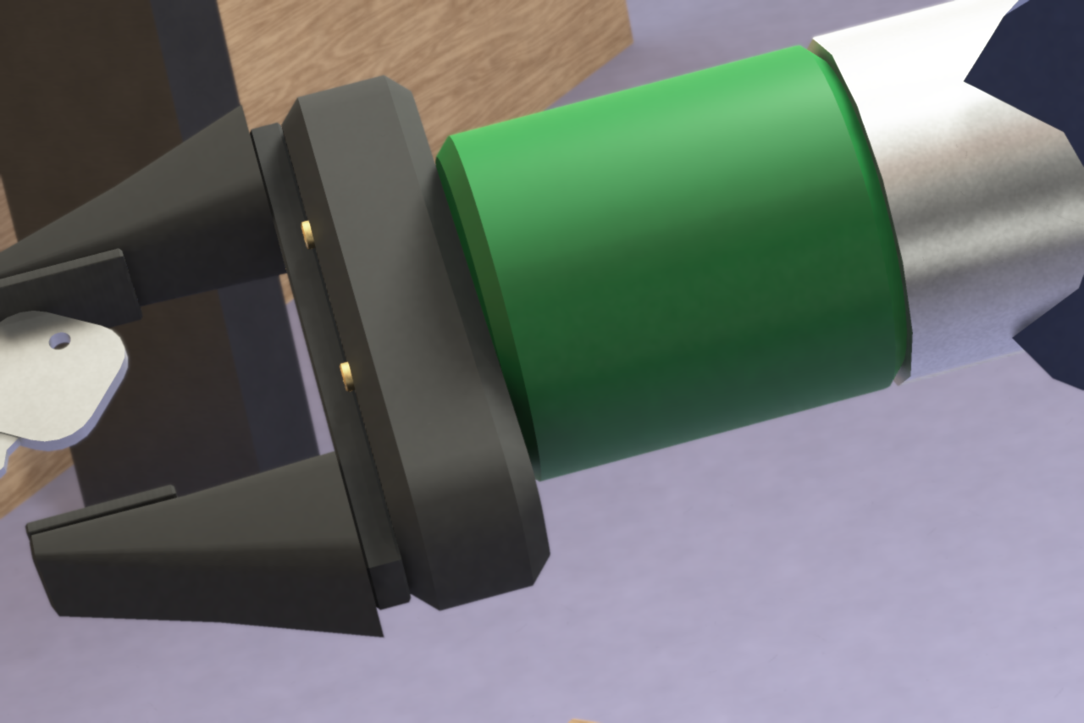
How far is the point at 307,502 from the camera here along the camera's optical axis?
1.662ft

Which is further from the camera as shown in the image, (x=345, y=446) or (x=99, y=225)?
(x=99, y=225)

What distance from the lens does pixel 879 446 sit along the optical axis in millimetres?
3292

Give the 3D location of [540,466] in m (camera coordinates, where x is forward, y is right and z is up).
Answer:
(0.531, 0.000, -0.018)

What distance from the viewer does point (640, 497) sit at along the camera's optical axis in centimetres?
328.4

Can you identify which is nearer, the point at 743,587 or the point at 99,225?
the point at 99,225

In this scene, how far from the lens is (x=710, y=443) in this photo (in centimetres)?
340.2

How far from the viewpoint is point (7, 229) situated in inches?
143.88

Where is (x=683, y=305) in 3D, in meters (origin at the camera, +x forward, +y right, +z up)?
(0.516, 0.024, 0.009)

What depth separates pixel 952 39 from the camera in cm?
53.1

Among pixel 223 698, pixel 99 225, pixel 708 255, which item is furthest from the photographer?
pixel 223 698

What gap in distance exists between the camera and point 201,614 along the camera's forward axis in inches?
20.31

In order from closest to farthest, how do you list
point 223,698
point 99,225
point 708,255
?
point 708,255, point 99,225, point 223,698

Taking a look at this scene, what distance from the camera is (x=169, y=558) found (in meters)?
0.506

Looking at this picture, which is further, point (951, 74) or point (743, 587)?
point (743, 587)

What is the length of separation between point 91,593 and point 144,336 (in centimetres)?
281.5

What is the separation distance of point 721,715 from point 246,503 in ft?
7.385

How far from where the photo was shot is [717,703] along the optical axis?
275.7cm

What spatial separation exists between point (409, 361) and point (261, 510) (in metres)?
0.036

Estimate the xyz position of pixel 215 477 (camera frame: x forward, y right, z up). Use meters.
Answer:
(3.321, -0.351, -0.124)

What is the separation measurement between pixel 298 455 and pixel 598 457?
2.802 m

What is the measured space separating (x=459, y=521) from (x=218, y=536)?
0.040 metres
